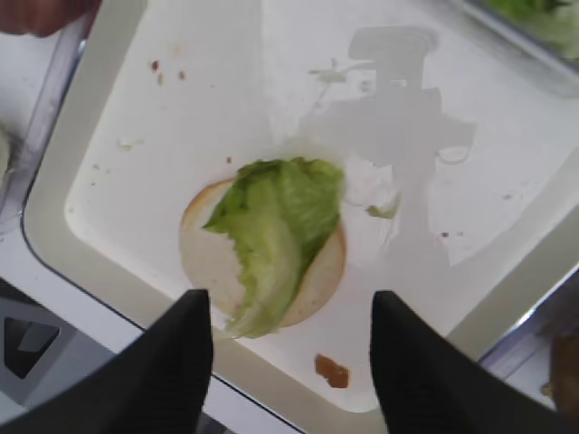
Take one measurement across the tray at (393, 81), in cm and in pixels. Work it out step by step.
Actual span ~ 24.9 cm
Opposite edges: (91, 35), (523, 313)
Span in the image = sqrt((523 - 91)**2 + (313 - 35)**2) = 514 px
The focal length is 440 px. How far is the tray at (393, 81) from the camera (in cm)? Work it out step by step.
Distance from the camera = focal length * actual span / span in the image = 440 * 24.9 / 514 = 21.3 cm
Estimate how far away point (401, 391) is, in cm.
9.2
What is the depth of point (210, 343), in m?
0.118
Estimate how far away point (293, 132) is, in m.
0.231
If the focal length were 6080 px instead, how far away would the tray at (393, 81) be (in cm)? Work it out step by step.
Distance from the camera = focal length * actual span / span in the image = 6080 * 24.9 / 514 = 294.5 cm
